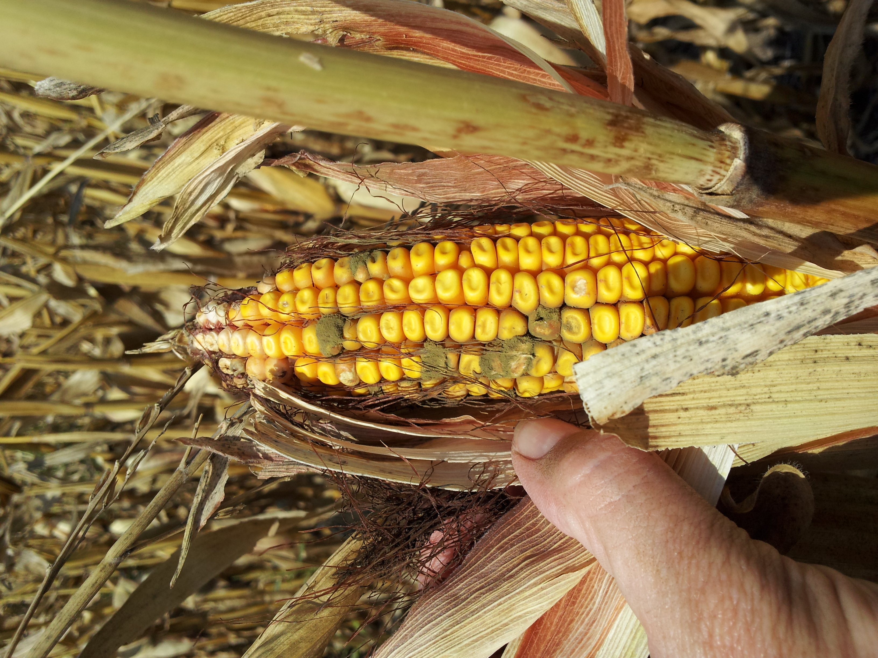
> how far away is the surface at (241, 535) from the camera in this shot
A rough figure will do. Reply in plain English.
The scene depth at the surface at (241, 535) is 254 mm.
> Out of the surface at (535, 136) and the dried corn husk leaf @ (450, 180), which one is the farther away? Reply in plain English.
From the camera's viewpoint, the farther of the surface at (535, 136) and the dried corn husk leaf @ (450, 180) is the dried corn husk leaf @ (450, 180).
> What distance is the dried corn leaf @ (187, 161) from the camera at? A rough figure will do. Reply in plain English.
In camera coordinates, the dried corn leaf @ (187, 161) has a depth of 190 mm.
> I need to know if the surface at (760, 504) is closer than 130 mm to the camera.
No.
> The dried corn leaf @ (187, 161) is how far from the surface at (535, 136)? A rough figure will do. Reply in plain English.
A string stretched from the surface at (535, 136) to the dried corn leaf @ (187, 161) would measure 120 mm.
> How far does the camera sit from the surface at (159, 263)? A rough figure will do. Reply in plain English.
The camera sees the surface at (159, 263) at a depth of 258 mm.
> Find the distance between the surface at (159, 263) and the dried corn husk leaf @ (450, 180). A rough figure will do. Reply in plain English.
The Euclidean distance from the surface at (159, 263) to the dried corn husk leaf @ (450, 180) measures 134 mm.
